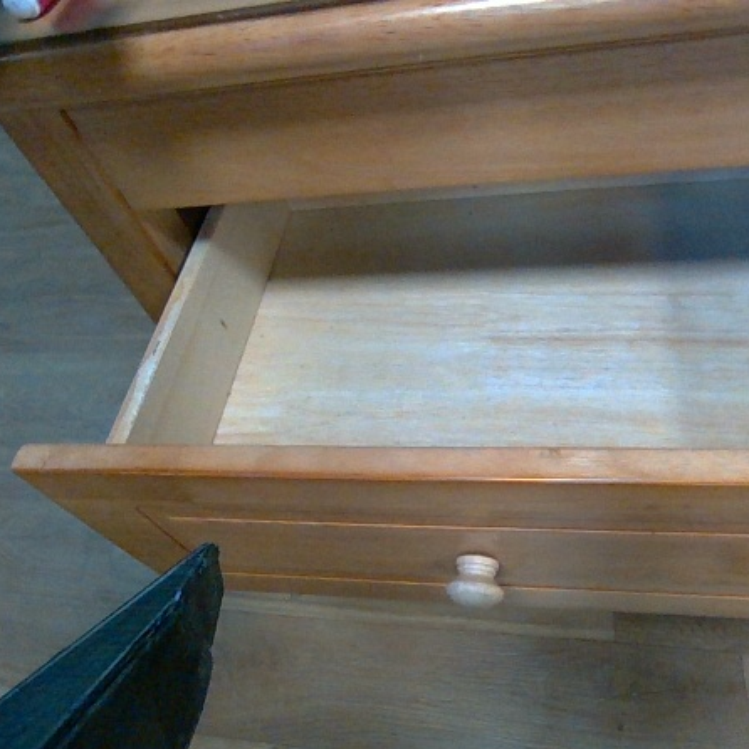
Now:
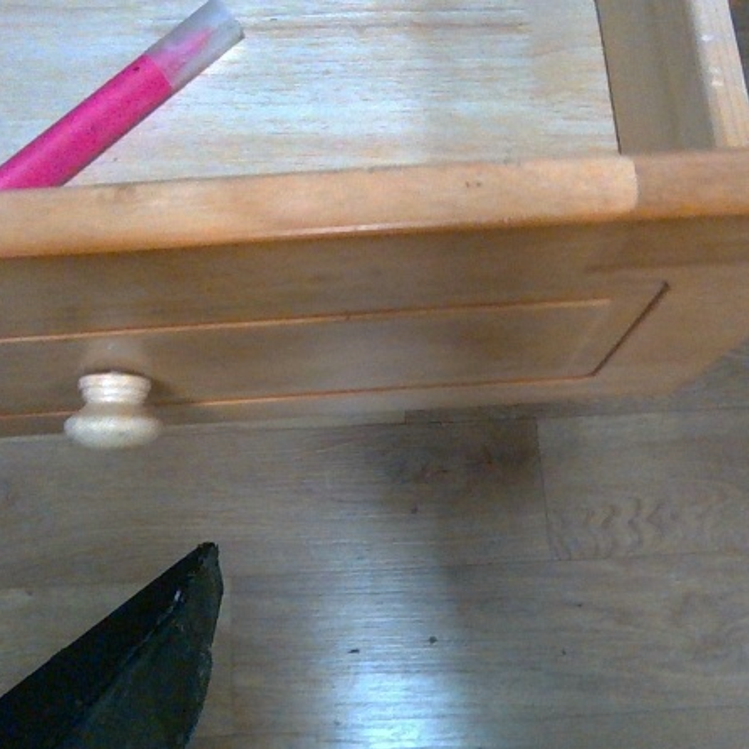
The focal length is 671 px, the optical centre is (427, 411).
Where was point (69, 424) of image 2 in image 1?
[453, 585]
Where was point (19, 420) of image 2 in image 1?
[385, 584]
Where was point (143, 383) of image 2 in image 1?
[496, 565]
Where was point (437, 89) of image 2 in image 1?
[685, 383]
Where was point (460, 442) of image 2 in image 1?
[667, 667]
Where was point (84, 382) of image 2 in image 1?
[462, 559]
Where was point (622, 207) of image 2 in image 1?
out of view
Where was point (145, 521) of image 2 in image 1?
[378, 700]
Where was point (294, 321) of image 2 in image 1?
[619, 532]
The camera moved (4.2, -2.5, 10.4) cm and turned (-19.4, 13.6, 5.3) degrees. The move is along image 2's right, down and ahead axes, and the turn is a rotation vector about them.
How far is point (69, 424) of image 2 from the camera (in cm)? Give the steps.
Same point in image 1: (453, 585)
Lens distortion: small
With the camera's turn undone = (453, 585) rotated by (19.4, -13.6, -5.3) degrees = (298, 359)
Disparity in x = 298 - 69 = 229 px
Pixels from centre = 298 - 427 = -129 px
Depth = (focal length × move right - pixels from centre × move ahead) / disparity = (671 × 4.2 - (-129) × 10.4) / 229 = (2818.2 - (-1341.6)) / 229 = 4159.8 / 229 = 18.2 cm
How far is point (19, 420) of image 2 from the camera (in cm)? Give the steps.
Same point in image 1: (385, 584)
Lens distortion: small
With the camera's turn undone = (385, 584) rotated by (19.4, -13.6, -5.3) degrees = (228, 365)
Disparity in x = 228 - 19 = 209 px
Pixels from centre = 228 - 427 = -199 px
Depth = (focal length × move right - pixels from centre × move ahead) / disparity = (671 × 4.2 - (-199) × 10.4) / 209 = (2818.2 - (-2069.6)) / 209 = 4887.8 / 209 = 23.4 cm
